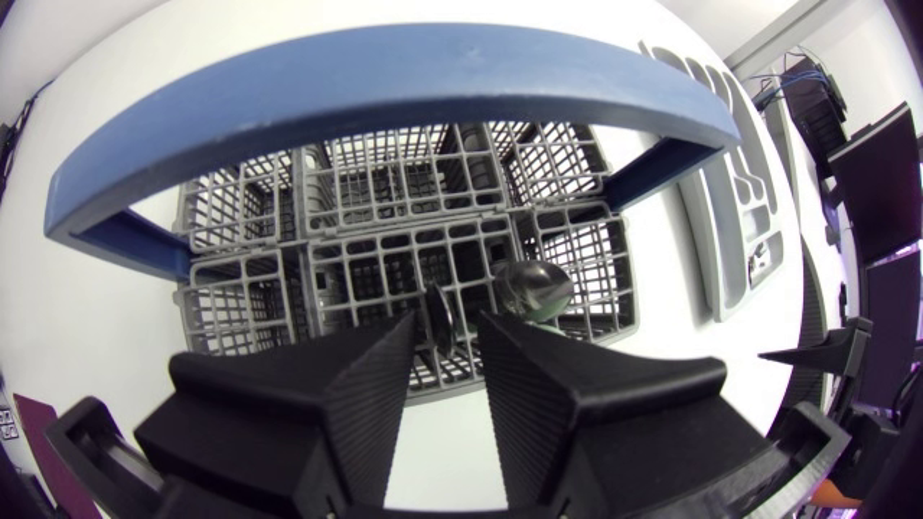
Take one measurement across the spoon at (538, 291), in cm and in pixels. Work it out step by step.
Actual size ≈ 3.1 cm
Endpoints: (496, 291), (573, 291)
Size in pixels = 573 − 496 = 77 px
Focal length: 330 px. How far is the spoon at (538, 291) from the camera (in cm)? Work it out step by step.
Distance = focal length × actual size / size in pixels = 330 × 3.1 / 77 = 13.3 cm
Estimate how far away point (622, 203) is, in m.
0.148
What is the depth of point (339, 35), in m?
0.039
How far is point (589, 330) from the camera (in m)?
0.145
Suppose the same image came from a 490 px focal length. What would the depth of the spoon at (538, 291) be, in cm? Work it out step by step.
Distance = focal length × actual size / size in pixels = 490 × 3.1 / 77 = 19.7 cm
